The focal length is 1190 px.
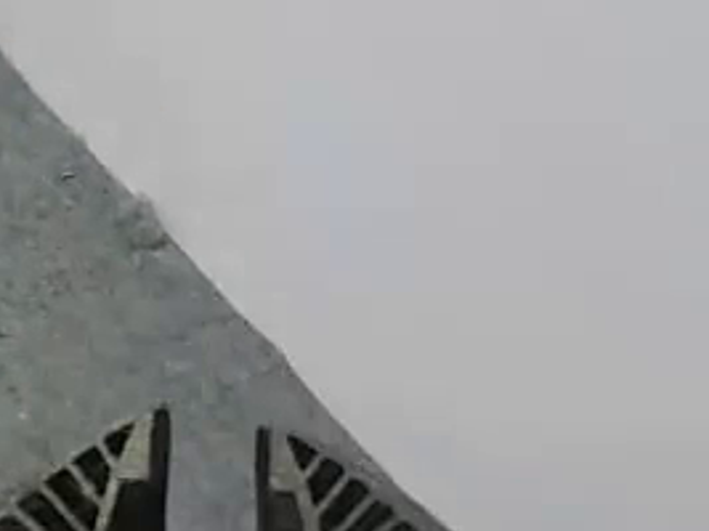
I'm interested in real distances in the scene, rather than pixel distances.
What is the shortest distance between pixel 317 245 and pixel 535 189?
12.6 centimetres

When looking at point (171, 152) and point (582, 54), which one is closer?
point (582, 54)

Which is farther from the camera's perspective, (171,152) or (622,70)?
(171,152)

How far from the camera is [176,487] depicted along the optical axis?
1.707ft

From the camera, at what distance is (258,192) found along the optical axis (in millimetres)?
607

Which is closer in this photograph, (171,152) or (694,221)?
(694,221)

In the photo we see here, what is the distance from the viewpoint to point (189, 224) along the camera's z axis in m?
0.642

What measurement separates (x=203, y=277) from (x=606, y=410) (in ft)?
0.748

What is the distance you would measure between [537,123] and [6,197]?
0.278 metres

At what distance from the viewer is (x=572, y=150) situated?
1.638 feet

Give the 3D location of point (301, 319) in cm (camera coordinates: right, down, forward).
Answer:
(-2.7, 2.8, 61.1)

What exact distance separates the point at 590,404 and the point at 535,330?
39 mm

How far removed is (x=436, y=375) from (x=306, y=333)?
7.8cm

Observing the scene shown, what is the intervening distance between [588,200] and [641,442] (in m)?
0.104

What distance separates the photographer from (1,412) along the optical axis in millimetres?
505

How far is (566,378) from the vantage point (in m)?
0.527

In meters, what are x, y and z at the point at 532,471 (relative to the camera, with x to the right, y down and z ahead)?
(0.080, 0.093, 0.549)

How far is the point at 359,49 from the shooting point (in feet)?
1.810

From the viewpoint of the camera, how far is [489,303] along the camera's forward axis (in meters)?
0.540

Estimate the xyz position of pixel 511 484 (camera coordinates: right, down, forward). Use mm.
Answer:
(72, 100, 558)

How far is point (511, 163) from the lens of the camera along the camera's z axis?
0.517 metres
